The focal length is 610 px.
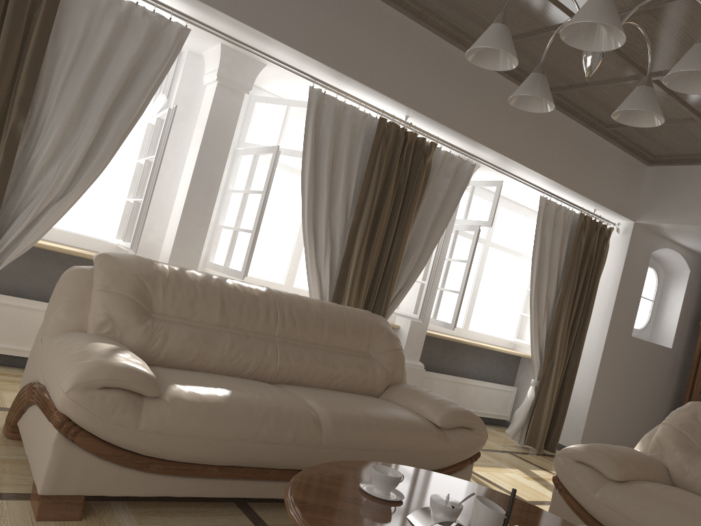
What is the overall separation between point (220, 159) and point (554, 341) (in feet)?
11.1

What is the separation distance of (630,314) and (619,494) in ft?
11.6

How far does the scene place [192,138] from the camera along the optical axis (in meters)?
4.08

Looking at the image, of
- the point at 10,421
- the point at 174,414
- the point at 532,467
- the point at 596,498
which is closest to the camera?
the point at 174,414

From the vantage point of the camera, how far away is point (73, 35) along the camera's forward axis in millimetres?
3125

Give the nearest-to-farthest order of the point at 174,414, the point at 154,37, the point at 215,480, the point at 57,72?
the point at 174,414
the point at 215,480
the point at 57,72
the point at 154,37

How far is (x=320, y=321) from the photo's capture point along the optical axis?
328 cm

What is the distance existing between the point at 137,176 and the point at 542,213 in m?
3.34

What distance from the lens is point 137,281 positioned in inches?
107

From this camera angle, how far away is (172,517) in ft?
7.52

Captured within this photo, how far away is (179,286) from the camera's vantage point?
285cm

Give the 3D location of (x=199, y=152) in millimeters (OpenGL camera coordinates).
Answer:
(-975, 714, -3923)

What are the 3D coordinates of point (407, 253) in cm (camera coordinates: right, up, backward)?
(43, 7, -457)

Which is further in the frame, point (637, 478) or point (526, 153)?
point (526, 153)

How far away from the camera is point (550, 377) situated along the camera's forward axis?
5469 mm

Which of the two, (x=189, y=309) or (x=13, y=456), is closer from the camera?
(x=13, y=456)

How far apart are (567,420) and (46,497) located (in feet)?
16.4

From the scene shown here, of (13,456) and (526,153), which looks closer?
(13,456)

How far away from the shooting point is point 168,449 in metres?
2.20

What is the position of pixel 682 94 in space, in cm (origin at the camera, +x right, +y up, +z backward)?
(232, 118, -424)

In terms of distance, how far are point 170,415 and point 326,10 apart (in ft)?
8.66

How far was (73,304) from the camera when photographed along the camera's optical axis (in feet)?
8.61

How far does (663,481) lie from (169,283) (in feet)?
8.63
